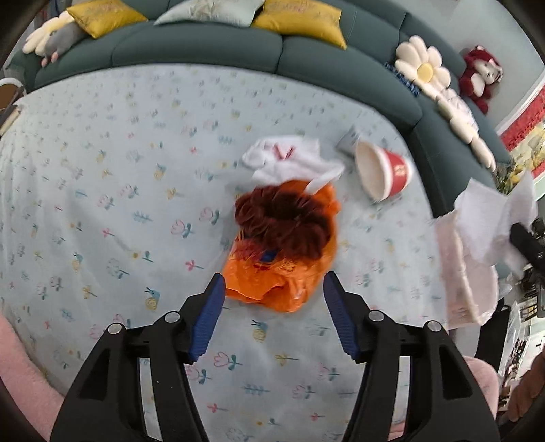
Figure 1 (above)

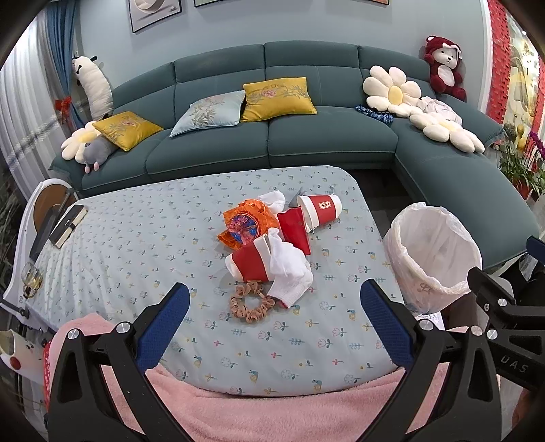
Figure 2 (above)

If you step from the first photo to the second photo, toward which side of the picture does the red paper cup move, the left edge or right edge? left edge
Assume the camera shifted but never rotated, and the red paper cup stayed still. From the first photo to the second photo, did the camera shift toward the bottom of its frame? no
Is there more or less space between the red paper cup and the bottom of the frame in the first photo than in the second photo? more
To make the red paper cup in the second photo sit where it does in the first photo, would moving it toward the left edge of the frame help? no
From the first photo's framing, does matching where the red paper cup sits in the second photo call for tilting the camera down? no
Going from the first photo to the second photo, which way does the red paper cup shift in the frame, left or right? left
